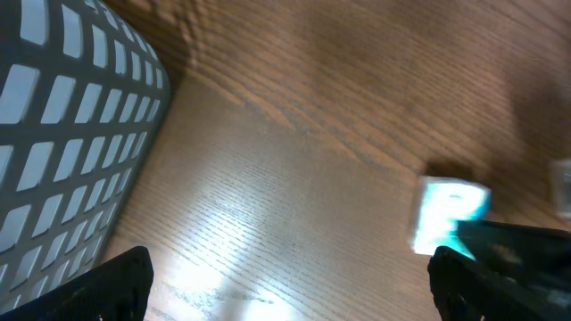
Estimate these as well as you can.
How far into the scene is the spot at (393, 215), counting from the camera? Roughly is fine. Say it as you would aloud.
thirty-one centimetres
Work out how far the spot at (20, 177) is from the camera's viewpoint. Roughly is fine. Say it as you would aloud.
fourteen centimetres
From the camera's viewpoint, is the spot at (122, 272) closer in than the spot at (127, 72)?
yes
Would you say the spot at (554, 251) sits under 10 centimetres away from the camera?
no
